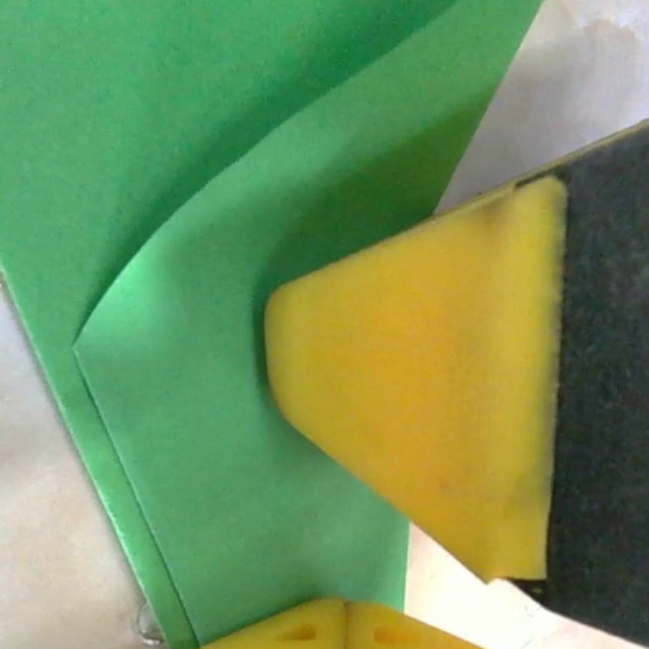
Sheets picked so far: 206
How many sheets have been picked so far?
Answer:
206 sheets
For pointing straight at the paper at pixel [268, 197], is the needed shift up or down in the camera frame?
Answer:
up
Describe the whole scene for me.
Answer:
Thin green sheets, which look like paper, overlap on a pale, slightly marked surface, and the edge of one curls up. A flat yellow piece with a dark backing reaches in from the right above them. Part of another yellow piece with small slots shows at the bottom edge.
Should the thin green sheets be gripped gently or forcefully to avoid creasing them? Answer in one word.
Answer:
Gently
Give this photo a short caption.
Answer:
Yellow-tipped tool over green sheets
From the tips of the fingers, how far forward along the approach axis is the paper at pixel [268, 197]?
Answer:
0.01 meters
